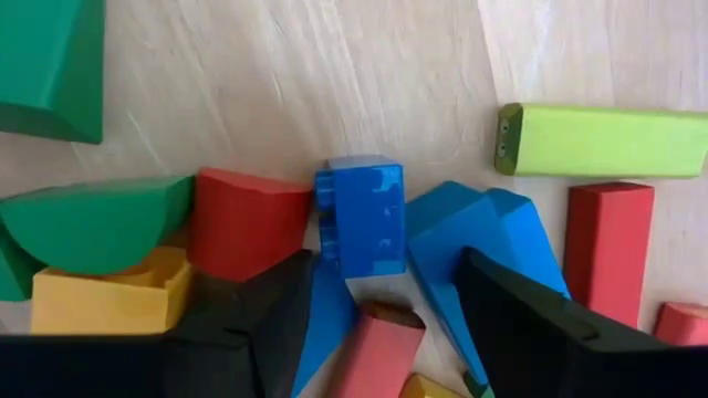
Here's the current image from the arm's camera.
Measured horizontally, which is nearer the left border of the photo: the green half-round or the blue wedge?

the green half-round

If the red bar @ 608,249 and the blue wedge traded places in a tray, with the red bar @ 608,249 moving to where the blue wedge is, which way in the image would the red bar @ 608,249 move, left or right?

left

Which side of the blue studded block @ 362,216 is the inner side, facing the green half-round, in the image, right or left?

left

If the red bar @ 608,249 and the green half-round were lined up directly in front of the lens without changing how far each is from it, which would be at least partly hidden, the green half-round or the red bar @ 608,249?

the red bar

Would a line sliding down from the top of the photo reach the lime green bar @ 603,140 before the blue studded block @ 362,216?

yes

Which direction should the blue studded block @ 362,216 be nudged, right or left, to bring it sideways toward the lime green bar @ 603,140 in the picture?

right

